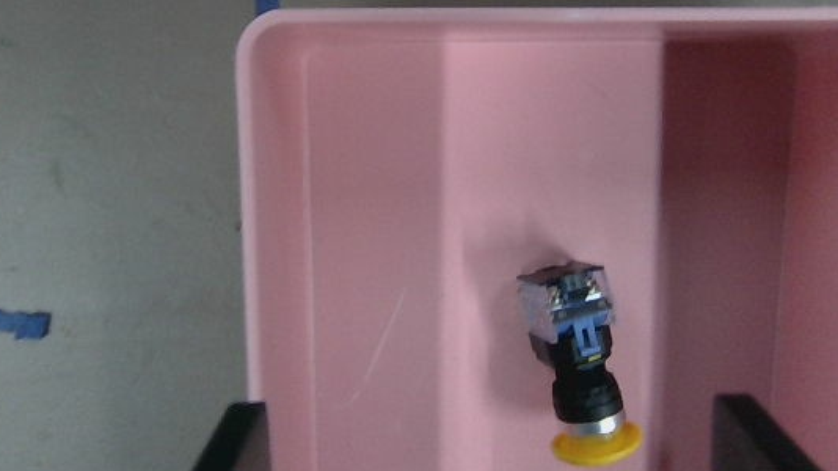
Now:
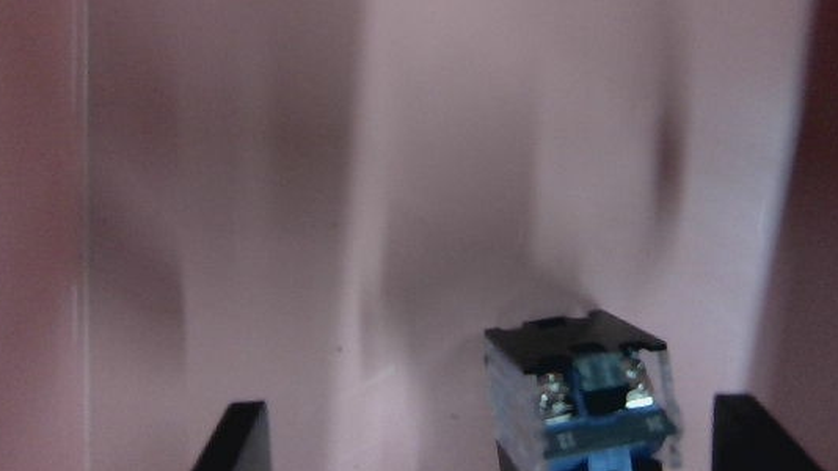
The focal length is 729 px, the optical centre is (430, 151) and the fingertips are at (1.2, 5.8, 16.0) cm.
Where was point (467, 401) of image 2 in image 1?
[510, 315]
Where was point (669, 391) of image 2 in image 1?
[607, 290]
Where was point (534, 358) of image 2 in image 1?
[543, 280]
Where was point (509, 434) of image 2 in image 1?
[534, 322]
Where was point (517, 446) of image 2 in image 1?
[538, 325]
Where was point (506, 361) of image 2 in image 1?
[529, 285]
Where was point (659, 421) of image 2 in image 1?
[604, 302]
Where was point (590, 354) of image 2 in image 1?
[569, 275]
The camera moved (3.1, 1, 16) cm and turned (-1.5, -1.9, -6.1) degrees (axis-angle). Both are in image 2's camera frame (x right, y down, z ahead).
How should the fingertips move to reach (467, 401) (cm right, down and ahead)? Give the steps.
Match in image 1: (510, 315)
Lens distortion: small
Without the rotation = (510, 315) rotated by (1.5, 1.9, 6.1) degrees = (517, 304)
Disparity in y = 304 - 401 = -97 px
Pixels from centre = 304 - 151 = 153 px
Depth = (focal length * move down - pixels from centre * move ahead) / disparity = (729 * 1 - 153 * 16) / (-97) = (729 - 2448) / (-97) = -1719 / (-97) = 17.7 cm
Right of the camera = (x - centre x) * depth / focal length = (467 - 430) * 17.7 / 729 = 0.9 cm
Down from the camera = (y - centre y) * depth / focal length = (401 - 151) * 17.7 / 729 = 6.1 cm
Offset = (right, down, depth) - fingertips = (0.9, 6.1, 17.7) - (1.2, 5.8, 16.0) = (-0.3, 0.3, 1.7) cm
Would the fingertips close on that exact spot? no
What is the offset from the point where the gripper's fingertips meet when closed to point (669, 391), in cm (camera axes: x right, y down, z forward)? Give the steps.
Match in image 1: (607, 290)
Lens distortion: small
Without the rotation = (607, 290) rotated by (1.5, 1.9, 6.1) degrees = (617, 291)
Disparity in y = 291 - 391 = -100 px
Pixels from centre = 291 - 151 = 140 px
Depth = (focal length * move down - pixels from centre * move ahead) / disparity = (729 * 1 - 140 * 16) / (-100) = (729 - 2240) / (-100) = -1511 / (-100) = 15.1 cm
Right of the camera = (x - centre x) * depth / focal length = (669 - 430) * 15.1 / 729 = 5.0 cm
Down from the camera = (y - centre y) * depth / focal length = (391 - 151) * 15.1 / 729 = 5.0 cm
Offset = (right, down, depth) - fingertips = (5.0, 5.0, 15.1) - (1.2, 5.8, 16.0) = (3.8, -0.8, -0.9) cm
Would the fingertips close on that exact spot? maybe
